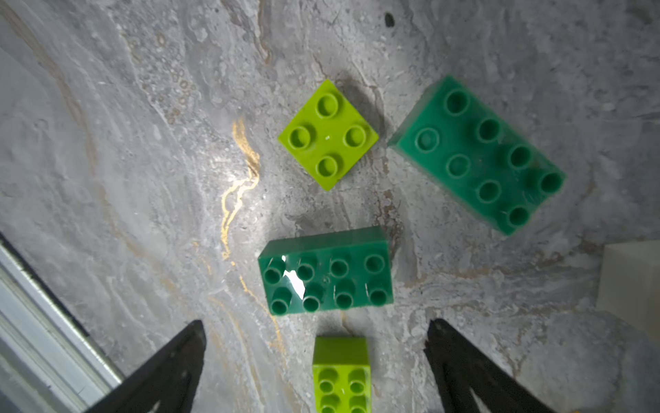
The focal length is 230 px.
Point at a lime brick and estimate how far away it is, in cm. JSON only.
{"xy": [341, 372], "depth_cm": 12.2}
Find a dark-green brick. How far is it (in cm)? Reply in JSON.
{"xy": [326, 271], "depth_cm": 10.7}
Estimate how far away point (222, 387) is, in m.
0.155
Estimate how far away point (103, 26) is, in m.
0.108
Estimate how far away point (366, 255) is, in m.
0.104
